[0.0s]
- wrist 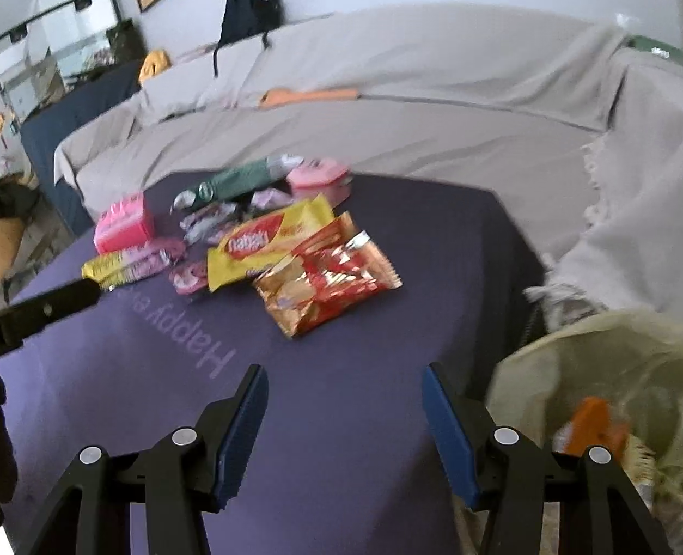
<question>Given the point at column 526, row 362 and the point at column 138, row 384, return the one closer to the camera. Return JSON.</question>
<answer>{"answer": "point at column 526, row 362"}</answer>
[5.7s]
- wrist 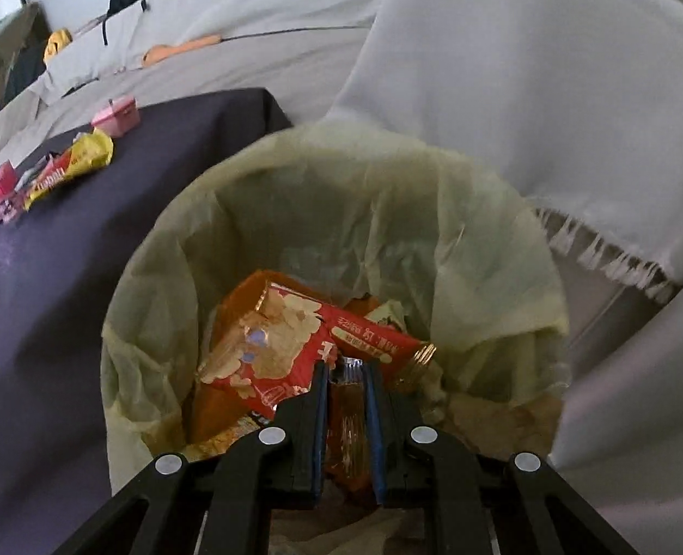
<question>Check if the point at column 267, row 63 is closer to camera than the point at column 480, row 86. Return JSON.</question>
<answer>{"answer": false}</answer>
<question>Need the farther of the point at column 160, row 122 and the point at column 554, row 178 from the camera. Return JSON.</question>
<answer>{"answer": "point at column 160, row 122"}</answer>
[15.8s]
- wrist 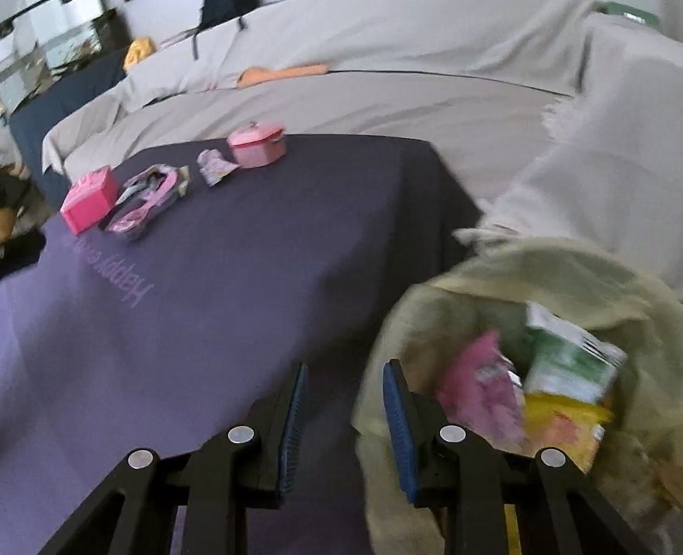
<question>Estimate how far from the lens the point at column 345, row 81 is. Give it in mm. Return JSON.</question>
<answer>{"answer_mm": 710}</answer>
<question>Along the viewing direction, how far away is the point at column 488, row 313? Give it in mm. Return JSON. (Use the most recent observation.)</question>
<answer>{"answer_mm": 194}</answer>
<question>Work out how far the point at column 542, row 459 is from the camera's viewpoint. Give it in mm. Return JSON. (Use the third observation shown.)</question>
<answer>{"answer_mm": 62}</answer>
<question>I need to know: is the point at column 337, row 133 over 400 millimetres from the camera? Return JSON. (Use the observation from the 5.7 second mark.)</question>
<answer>{"answer": false}</answer>
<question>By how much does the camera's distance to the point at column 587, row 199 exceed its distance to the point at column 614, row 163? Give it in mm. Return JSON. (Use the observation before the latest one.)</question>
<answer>{"answer_mm": 33}</answer>
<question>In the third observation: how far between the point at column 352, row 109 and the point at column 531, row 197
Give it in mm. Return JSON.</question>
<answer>{"answer_mm": 388}</answer>
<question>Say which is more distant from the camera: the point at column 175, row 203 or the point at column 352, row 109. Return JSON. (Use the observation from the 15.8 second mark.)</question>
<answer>{"answer": "point at column 352, row 109"}</answer>
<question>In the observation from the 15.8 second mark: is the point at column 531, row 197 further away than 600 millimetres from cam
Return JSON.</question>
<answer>{"answer": false}</answer>
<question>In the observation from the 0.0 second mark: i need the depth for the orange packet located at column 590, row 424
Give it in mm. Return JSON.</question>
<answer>{"answer_mm": 153}</answer>
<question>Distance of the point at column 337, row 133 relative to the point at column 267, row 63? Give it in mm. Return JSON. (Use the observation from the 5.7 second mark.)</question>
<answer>{"answer_mm": 438}</answer>
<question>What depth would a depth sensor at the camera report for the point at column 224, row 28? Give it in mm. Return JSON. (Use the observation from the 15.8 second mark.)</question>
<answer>{"answer_mm": 983}</answer>
